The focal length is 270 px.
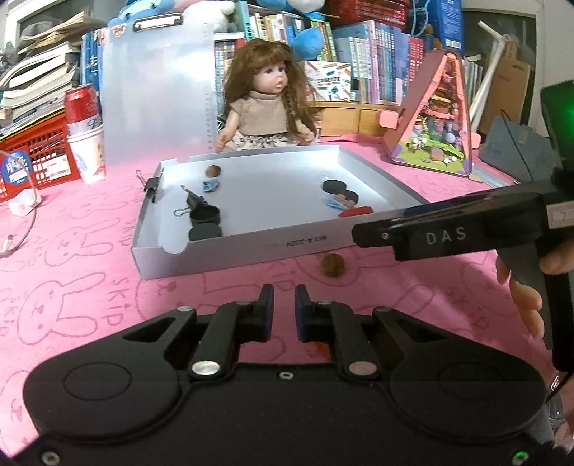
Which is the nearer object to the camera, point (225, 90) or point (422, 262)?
point (422, 262)

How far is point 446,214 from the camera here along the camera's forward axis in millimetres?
126

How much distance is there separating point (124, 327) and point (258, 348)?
10.3 cm

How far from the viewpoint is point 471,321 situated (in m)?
0.173

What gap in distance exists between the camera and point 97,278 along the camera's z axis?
20.2 cm

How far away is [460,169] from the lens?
1.472ft

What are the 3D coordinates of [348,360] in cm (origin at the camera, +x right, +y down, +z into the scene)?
(1.6, 3.5, 6.2)

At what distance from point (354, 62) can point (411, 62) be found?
0.685ft

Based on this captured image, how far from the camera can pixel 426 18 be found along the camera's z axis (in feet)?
1.709

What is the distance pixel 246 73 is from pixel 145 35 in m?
0.226

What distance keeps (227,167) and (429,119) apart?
385 millimetres

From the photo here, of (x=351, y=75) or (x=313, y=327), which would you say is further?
(x=351, y=75)

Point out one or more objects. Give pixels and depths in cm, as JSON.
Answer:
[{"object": "brown walnut", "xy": [333, 264], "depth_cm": 21.6}, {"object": "shallow grey tray", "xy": [251, 247], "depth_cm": 21.8}]

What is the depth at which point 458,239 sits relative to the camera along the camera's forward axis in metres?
0.114

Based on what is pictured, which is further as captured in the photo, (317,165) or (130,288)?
(317,165)

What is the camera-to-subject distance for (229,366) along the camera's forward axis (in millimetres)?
61

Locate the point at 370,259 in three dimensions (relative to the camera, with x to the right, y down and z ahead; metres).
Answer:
(0.080, 0.031, 0.242)

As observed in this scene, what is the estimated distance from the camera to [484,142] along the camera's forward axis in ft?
2.040
